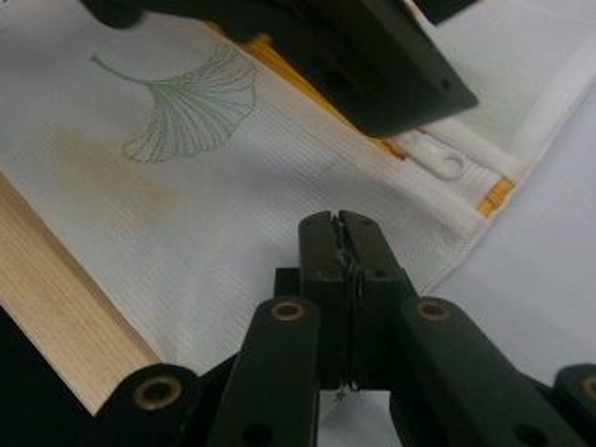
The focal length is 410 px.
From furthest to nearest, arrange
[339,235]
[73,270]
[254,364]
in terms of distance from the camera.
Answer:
[73,270]
[339,235]
[254,364]

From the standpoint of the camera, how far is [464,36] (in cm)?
13.8

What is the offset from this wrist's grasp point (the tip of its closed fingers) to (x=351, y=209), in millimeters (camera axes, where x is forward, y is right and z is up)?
(8, 6, 11)

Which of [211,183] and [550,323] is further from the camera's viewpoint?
[211,183]

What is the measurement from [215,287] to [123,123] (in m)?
0.068

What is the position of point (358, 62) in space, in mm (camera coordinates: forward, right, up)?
(85, 13, 34)

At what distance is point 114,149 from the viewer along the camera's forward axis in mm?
137

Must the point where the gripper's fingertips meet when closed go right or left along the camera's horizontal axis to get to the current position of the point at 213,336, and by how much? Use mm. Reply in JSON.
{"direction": "left", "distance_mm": 34}

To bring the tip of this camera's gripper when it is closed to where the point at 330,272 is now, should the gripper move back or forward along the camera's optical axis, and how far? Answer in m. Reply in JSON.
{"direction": "back", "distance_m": 0.038}

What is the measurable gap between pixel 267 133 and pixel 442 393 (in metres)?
0.101

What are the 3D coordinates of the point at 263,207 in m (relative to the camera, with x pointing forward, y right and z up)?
(0.123, -0.010, 0.005)

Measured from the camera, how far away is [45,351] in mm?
134

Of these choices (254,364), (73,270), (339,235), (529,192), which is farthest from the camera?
(73,270)

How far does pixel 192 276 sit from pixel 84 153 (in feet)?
0.194

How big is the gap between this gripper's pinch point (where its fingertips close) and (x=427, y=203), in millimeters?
30

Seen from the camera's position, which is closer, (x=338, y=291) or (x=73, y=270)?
(x=338, y=291)

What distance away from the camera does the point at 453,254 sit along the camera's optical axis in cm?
10.9

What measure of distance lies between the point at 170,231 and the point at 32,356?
6.4 cm

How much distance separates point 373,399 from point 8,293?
13.0 centimetres

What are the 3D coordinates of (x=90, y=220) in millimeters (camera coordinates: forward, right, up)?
(132, -68, 1)

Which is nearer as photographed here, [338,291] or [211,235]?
[338,291]

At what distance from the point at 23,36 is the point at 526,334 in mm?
207

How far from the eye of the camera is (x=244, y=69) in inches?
5.61

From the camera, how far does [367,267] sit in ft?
0.240

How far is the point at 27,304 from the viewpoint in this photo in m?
0.141

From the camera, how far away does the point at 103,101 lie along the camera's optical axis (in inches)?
5.74

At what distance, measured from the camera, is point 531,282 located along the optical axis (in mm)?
107
